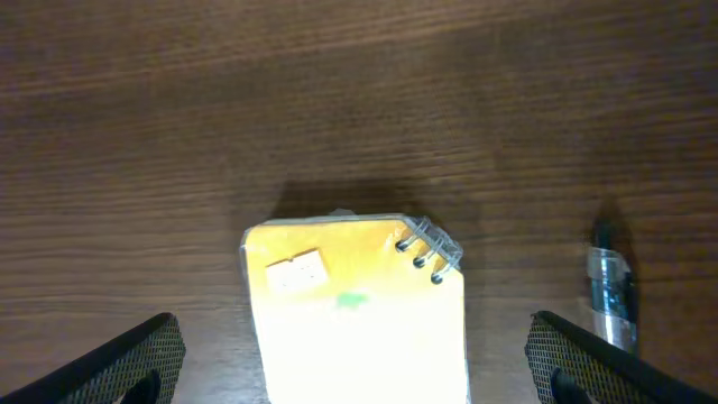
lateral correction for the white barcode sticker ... left
